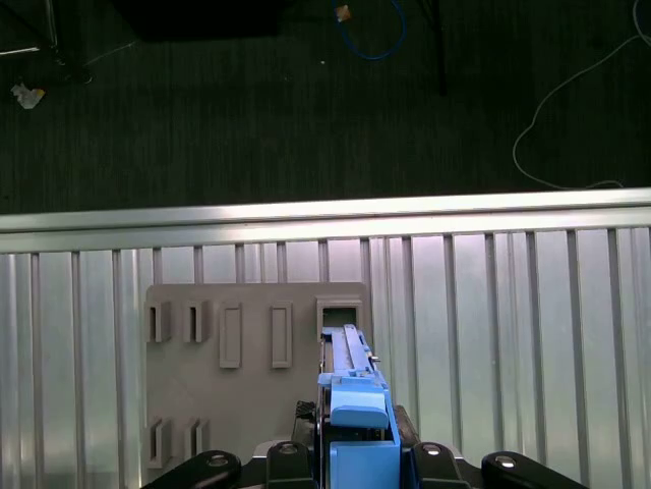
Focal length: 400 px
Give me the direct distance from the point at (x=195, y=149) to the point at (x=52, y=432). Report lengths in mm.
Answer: Just about 954 mm.
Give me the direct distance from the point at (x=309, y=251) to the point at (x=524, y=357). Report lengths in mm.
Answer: Just about 228 mm.
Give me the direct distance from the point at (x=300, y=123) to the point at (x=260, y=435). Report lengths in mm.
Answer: Just about 996 mm.
